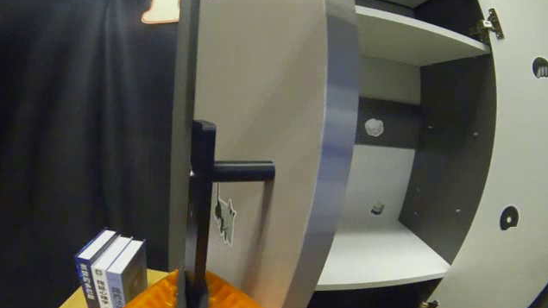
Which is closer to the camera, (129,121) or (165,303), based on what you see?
(165,303)

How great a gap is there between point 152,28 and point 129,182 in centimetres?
21.4

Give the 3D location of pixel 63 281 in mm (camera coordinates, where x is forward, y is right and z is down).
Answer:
(233, -245, 188)

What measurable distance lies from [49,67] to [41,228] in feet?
0.706

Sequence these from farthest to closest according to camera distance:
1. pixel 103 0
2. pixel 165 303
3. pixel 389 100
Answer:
1. pixel 103 0
2. pixel 389 100
3. pixel 165 303

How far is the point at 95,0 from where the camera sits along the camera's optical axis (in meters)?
0.240

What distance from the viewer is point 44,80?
8.36 inches

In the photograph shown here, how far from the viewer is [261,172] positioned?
9.2 cm

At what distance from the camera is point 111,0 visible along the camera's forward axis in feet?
0.848

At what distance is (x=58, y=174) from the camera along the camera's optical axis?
0.230 metres

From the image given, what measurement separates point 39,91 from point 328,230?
0.313 metres

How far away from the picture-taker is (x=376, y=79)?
188mm

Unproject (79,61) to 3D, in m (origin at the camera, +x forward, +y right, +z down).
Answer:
(0.238, -0.211, -0.123)

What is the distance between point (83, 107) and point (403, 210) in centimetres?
34.3

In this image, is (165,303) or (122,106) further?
(122,106)

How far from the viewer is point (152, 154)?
291 millimetres

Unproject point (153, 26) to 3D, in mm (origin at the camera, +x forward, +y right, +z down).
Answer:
(271, -132, -175)

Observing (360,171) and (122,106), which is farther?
(122,106)

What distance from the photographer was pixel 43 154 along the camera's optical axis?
0.716 ft

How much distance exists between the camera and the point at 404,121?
0.196m

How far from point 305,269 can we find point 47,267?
0.330m

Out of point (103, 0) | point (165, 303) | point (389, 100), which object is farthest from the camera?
point (103, 0)

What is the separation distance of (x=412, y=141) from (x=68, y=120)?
1.091 feet
